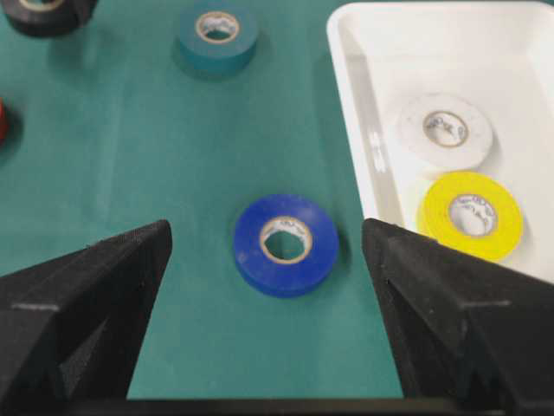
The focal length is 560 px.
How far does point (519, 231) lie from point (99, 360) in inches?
14.10

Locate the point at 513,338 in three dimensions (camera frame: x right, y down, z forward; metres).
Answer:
(0.034, 0.018, 0.080)

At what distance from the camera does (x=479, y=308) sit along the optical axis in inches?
3.50

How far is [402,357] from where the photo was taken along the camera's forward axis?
124 mm

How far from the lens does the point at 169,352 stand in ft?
1.201

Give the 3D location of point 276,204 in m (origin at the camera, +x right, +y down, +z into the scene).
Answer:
(0.001, -0.007, 0.405)

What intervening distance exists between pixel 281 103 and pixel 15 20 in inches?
8.33

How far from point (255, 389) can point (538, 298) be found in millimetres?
291

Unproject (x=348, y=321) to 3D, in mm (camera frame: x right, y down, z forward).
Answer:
(50, 73, 386)

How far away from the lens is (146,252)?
0.134 meters

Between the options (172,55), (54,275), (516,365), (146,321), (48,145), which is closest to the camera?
(516,365)

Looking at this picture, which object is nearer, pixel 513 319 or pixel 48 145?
pixel 513 319

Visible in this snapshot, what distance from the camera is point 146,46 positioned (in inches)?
19.11

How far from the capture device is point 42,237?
1.296 ft

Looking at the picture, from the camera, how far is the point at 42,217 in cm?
40.2

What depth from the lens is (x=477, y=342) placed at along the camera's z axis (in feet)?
0.275

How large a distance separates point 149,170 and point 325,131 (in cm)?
14.4

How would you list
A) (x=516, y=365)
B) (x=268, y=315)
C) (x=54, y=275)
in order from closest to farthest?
(x=516, y=365), (x=54, y=275), (x=268, y=315)

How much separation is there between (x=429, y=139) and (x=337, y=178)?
3.12 inches

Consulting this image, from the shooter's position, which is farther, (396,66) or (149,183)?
(396,66)

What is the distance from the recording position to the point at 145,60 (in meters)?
0.478

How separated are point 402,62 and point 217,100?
0.170m

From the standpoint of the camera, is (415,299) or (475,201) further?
(475,201)
